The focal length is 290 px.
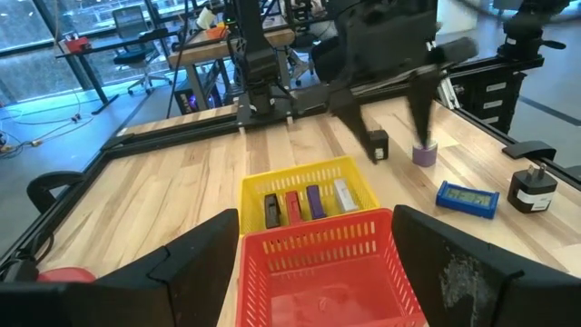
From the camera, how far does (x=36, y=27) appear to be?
3916 millimetres

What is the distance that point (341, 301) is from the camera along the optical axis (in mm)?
283

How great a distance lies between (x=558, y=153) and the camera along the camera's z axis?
65.69 inches

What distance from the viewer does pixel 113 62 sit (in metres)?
4.112

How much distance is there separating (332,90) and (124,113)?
13.278 ft

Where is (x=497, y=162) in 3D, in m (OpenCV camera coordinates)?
(0.293, -0.006, 0.415)

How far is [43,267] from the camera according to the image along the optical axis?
398 millimetres

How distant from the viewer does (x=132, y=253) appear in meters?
0.392

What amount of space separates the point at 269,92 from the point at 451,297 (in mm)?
604

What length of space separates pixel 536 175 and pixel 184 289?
0.394 metres

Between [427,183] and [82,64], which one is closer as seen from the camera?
[427,183]

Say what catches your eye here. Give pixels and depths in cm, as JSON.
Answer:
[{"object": "red tray", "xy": [318, 245], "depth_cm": 30.9}]

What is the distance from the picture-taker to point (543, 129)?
188.6 centimetres

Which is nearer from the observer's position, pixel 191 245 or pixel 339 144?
pixel 191 245

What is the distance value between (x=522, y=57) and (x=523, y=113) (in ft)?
6.025

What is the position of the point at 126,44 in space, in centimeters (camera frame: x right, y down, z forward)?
(-208.0, -153.3, 365.4)

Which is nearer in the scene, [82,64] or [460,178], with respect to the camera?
[460,178]

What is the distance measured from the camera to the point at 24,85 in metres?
4.239
